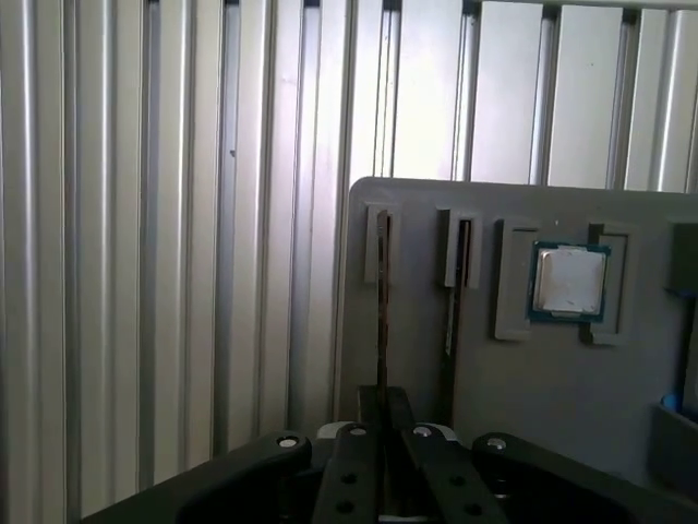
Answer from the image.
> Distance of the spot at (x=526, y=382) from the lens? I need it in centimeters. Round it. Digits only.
22
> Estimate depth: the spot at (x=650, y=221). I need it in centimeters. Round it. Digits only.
21
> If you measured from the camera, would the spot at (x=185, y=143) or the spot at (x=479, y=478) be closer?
spot at (x=479, y=478)
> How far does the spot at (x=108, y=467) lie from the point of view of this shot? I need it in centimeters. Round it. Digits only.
23
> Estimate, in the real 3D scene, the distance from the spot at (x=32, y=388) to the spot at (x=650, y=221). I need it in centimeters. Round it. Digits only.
33
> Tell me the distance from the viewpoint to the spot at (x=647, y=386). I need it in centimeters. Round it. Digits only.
22
